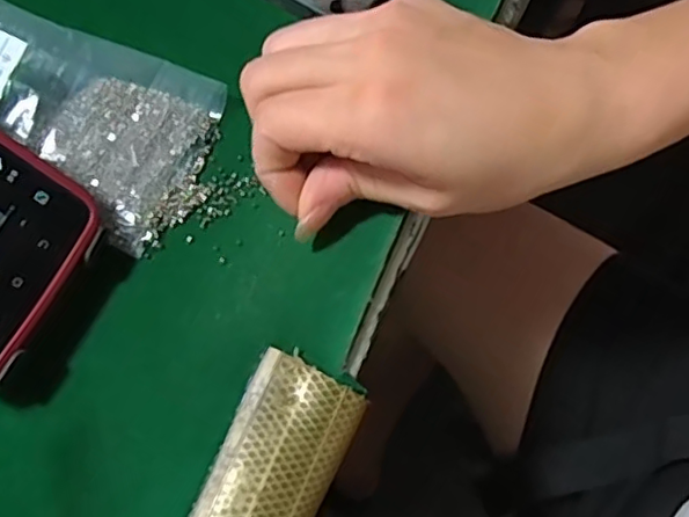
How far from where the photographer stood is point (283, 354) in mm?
250

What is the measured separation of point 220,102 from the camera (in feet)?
0.93

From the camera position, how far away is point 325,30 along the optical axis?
24.7cm

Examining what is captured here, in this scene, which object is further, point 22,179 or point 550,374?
point 550,374

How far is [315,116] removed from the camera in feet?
0.74

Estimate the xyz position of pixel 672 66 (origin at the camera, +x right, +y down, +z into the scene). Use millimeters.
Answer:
(113, -66, 241)

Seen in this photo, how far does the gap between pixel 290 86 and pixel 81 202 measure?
0.09 meters

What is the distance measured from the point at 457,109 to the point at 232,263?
10.4cm

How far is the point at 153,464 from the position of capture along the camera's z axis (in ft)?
0.79

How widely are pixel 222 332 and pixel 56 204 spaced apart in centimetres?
7.5

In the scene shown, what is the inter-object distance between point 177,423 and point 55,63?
5.92 inches

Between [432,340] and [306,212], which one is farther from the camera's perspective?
[432,340]

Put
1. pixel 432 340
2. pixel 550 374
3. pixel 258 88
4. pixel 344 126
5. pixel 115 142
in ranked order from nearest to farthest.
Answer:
pixel 344 126 → pixel 258 88 → pixel 115 142 → pixel 550 374 → pixel 432 340

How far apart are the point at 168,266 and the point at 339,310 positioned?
0.07 metres

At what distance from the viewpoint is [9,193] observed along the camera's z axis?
0.24 meters

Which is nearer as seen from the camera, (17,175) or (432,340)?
(17,175)

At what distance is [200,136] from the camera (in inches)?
11.25

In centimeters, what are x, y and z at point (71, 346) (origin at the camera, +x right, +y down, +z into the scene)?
(-10.3, 3.3, 25.8)

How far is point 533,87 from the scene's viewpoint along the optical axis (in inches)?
9.07

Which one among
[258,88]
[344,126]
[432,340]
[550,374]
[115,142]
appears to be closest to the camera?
[344,126]

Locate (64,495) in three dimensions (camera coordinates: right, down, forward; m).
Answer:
(-0.098, 0.083, 0.237)

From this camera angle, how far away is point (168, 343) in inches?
10.13

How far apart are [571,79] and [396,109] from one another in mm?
65
